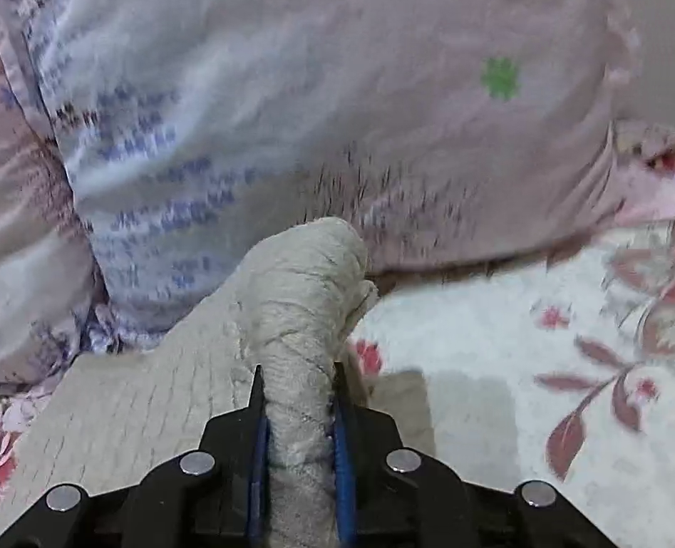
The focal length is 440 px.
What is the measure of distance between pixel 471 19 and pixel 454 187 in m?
0.097

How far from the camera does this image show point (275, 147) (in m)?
0.234

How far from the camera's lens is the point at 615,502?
16.3cm

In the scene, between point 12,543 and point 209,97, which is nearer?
point 12,543

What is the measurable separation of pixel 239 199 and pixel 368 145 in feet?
0.269

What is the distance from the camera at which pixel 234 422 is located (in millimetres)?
92

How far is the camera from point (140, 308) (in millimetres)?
306

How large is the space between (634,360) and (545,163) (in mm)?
130

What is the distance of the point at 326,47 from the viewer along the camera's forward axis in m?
0.204

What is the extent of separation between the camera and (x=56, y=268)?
0.960ft

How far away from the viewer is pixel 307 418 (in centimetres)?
9.8

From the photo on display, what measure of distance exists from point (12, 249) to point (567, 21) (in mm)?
413

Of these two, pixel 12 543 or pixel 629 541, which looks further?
pixel 629 541

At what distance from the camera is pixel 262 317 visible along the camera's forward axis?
123 millimetres

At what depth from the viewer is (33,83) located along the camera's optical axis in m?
0.240

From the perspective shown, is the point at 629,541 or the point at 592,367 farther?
the point at 592,367

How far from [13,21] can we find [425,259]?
34.7 centimetres

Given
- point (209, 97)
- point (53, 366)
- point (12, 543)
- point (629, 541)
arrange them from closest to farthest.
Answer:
point (12, 543)
point (629, 541)
point (209, 97)
point (53, 366)

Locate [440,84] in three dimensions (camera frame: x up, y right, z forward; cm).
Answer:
(9.9, 5.6, 21.3)

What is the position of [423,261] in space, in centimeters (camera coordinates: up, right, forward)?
(0.8, 5.7, 28.8)

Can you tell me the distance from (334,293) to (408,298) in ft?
0.578

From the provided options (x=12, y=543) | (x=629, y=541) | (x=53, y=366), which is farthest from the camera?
(x=53, y=366)

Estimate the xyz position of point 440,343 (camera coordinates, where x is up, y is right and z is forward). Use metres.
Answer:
(-0.043, 0.064, 0.265)
